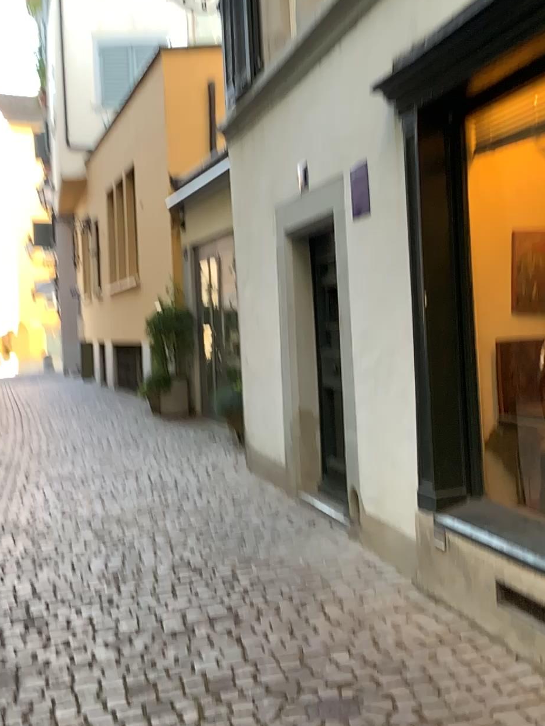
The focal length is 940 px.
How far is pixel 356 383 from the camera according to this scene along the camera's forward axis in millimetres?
4956

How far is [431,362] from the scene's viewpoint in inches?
169

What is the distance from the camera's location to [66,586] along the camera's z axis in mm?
4595

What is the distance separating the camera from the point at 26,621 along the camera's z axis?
4.10 meters

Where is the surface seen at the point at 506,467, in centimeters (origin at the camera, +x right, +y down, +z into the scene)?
(107, 48, 434)

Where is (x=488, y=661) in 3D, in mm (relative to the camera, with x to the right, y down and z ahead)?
(756, 1042, 3339)

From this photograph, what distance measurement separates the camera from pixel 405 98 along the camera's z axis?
4.12 m

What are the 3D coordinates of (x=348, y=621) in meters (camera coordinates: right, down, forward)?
(0.31, 1.05, 3.85)

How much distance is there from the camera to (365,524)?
5.00m

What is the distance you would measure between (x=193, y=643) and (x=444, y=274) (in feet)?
6.29

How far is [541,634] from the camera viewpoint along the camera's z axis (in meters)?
3.35

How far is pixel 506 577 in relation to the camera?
3.57 m

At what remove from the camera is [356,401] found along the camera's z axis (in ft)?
16.3
